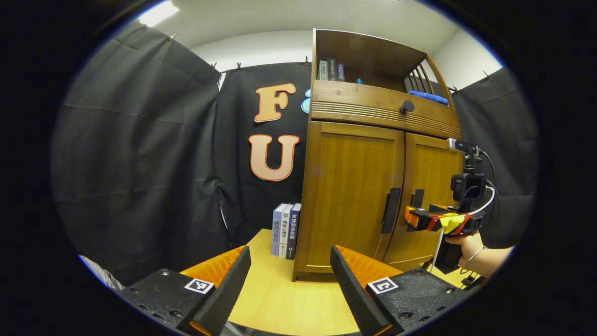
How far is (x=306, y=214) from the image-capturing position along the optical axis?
413 millimetres

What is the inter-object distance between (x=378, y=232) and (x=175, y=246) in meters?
0.992

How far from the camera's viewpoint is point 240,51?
3.456 feet

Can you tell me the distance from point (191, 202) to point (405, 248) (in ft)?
3.493

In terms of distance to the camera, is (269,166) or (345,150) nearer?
(345,150)

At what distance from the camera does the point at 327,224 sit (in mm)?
410

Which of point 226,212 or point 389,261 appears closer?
point 389,261

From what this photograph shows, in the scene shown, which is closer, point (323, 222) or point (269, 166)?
point (323, 222)

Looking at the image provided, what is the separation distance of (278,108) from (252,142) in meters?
0.308

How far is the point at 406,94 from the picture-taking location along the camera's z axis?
382mm

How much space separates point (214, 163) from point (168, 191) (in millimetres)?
405

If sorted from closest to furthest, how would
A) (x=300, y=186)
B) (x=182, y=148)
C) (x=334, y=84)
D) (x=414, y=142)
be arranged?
(x=414, y=142)
(x=334, y=84)
(x=182, y=148)
(x=300, y=186)

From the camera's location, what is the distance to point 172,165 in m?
0.684

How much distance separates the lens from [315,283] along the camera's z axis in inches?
17.93

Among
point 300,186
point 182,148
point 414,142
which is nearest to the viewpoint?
point 414,142

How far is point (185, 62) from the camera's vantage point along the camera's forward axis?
65.8 cm

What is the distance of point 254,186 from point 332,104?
82.7 cm

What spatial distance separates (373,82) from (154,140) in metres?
1.234

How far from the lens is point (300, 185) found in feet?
3.307

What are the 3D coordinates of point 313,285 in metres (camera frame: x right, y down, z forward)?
(0.059, 0.481, 0.444)

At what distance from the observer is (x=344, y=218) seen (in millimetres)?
404

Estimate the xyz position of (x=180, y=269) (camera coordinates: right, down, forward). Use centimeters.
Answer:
(-69.4, 69.4, 59.7)

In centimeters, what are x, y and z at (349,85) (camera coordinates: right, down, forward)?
(15.2, -27.2, 40.4)
